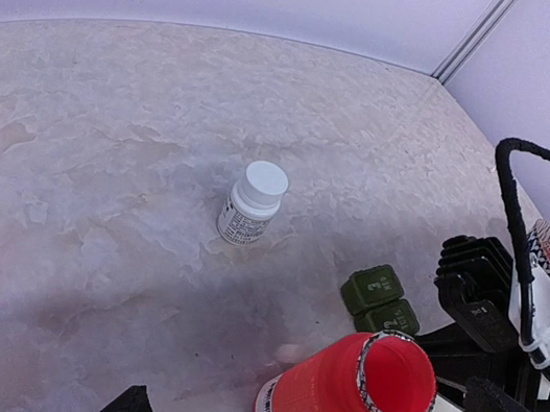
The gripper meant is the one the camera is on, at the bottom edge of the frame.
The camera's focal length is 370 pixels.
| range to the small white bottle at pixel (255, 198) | 8.9 inches. |
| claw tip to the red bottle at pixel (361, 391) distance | 1.5 inches. |
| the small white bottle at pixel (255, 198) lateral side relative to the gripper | Left. |
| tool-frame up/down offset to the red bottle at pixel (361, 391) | Down: 0.9 inches. |
